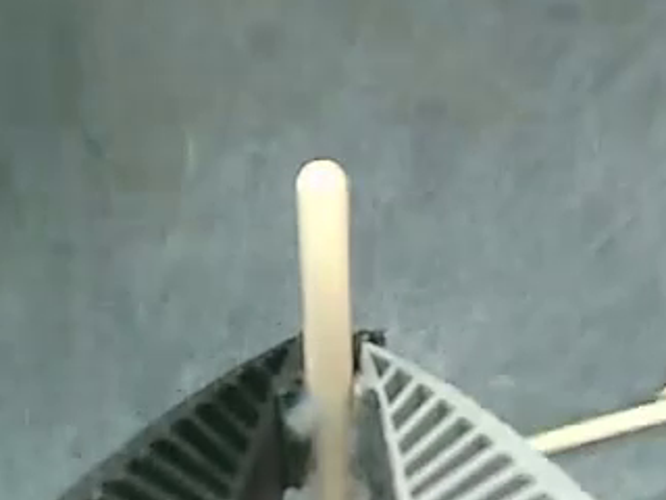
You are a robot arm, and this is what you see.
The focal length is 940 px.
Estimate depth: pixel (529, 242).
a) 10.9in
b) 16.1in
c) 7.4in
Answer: a)
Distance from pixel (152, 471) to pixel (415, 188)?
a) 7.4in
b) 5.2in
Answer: a)
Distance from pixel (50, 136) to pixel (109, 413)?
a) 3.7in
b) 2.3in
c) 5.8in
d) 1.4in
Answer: a)
